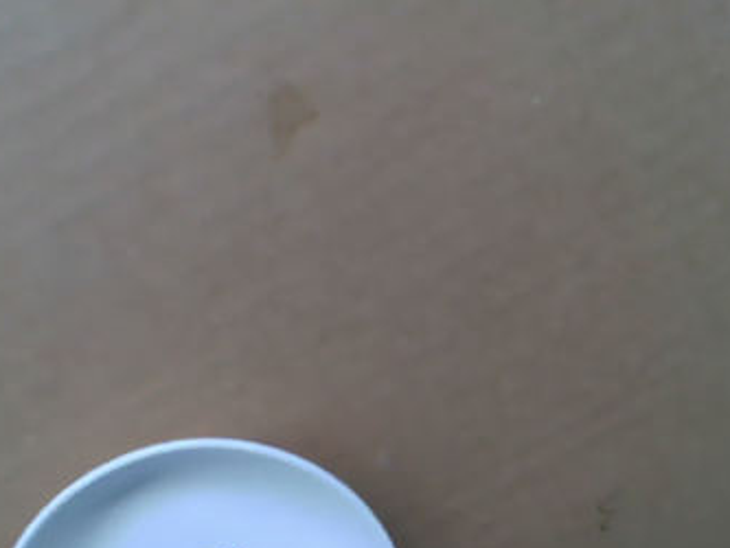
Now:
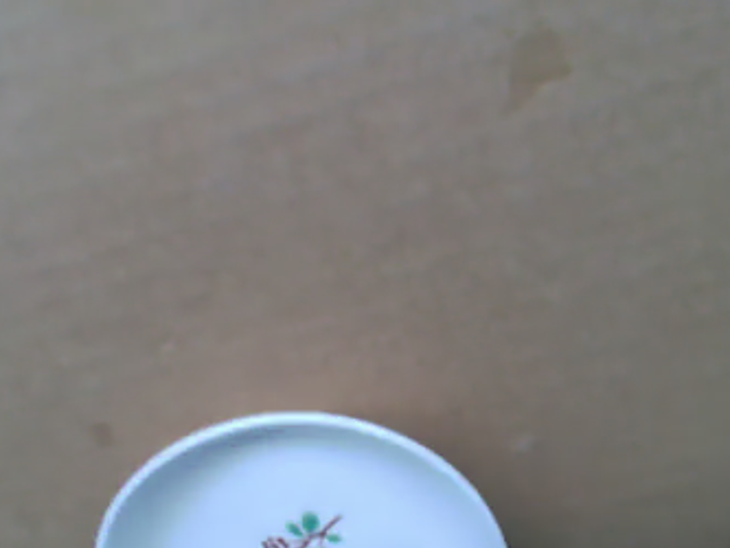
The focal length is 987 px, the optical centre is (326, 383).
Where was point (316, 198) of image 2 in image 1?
[132, 268]
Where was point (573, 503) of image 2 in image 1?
[442, 511]
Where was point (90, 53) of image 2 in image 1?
out of view
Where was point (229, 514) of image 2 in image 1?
out of view
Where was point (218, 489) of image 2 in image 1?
out of view
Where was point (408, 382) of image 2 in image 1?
[259, 425]
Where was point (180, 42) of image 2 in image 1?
out of view
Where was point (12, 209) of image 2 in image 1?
out of view
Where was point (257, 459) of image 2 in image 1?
[123, 513]
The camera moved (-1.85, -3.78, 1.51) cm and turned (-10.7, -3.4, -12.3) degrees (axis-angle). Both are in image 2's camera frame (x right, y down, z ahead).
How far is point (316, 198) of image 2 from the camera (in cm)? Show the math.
In image 1: (132, 268)
Lens distortion: small
Without the rotation = (132, 268) rotated by (10.7, 3.4, 12.3) degrees = (235, 44)
Shift in y = 44 - 198 = -154 px
Pixels from centre = 44 - 383 = -339 px
Depth = (focal length * move down - pixels from centre * move ahead) / shift = (987 * (-3.78) - (-339) * 1.51) / (-154) = (-3730.86 - (-511.89)) / (-154) = -3218.97 / (-154) = 20.9 cm
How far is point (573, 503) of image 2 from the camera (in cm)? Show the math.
In image 1: (442, 511)
Lens distortion: small
Without the rotation = (442, 511) rotated by (10.7, 3.4, 12.3) degrees = (490, 356)
Shift in y = 356 - 503 = -147 px
Pixels from centre = 356 - 383 = -27 px
Depth = (focal length * move down - pixels from centre * move ahead) / shift = (987 * (-3.78) - (-27) * 1.51) / (-147) = (-3730.86 - (-40.77)) / (-147) = -3690.09 / (-147) = 25.1 cm
